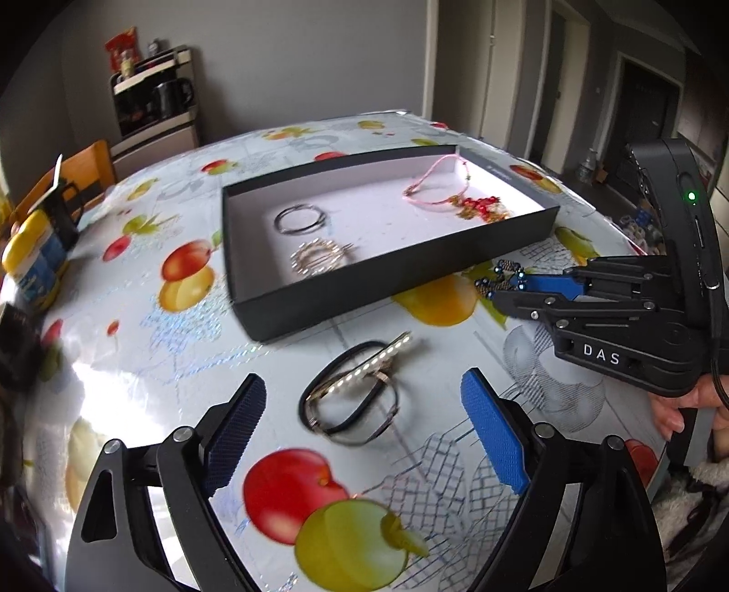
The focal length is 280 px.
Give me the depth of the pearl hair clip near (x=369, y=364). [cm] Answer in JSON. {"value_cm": 15.2}
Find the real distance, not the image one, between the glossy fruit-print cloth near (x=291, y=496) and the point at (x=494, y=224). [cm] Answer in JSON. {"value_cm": 21.7}
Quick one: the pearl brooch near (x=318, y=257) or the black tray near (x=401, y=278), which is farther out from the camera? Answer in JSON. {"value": "pearl brooch"}
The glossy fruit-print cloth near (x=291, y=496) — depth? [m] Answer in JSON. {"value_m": 0.110}
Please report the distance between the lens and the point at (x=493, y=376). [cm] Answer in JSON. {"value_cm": 15.3}
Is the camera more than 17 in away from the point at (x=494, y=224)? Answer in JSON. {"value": false}
